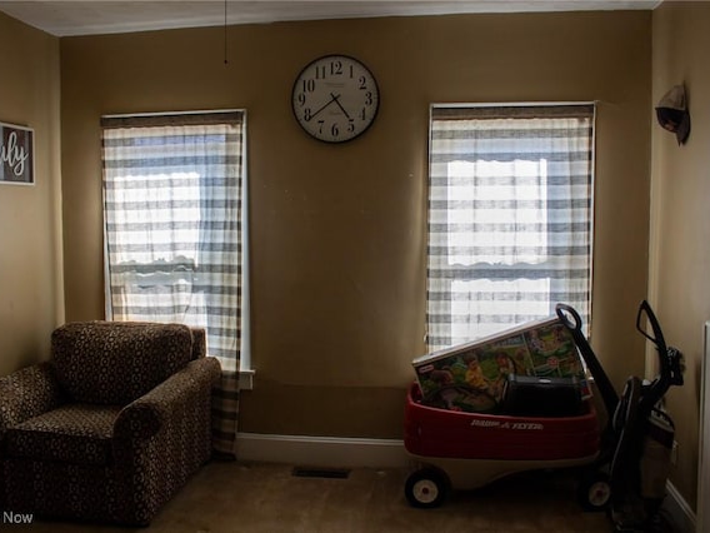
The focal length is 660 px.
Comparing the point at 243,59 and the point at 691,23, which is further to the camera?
the point at 243,59

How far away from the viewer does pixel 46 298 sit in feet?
12.6

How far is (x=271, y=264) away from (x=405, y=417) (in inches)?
45.4

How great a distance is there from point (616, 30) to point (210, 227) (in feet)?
7.95

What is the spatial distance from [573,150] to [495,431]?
1511mm

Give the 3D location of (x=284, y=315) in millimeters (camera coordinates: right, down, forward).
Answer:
(-400, 280, 3744)

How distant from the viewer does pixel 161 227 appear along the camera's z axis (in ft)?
12.4

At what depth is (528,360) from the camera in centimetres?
319

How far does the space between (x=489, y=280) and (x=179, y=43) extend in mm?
2194

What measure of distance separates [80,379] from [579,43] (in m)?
3.17

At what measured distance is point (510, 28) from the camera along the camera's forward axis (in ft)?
11.4

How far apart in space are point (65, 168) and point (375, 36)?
1.96 meters

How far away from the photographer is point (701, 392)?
2.69 metres

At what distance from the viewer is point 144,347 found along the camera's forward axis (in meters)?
3.49

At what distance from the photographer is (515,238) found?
3.50 meters

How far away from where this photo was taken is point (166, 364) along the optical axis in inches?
137

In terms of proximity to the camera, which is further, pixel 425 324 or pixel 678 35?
pixel 425 324

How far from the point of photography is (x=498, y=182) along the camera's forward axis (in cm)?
350

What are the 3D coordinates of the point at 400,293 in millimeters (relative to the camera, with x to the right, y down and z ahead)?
(253, 149, 3647)

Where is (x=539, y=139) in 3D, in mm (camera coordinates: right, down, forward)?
(972, -668, 3460)
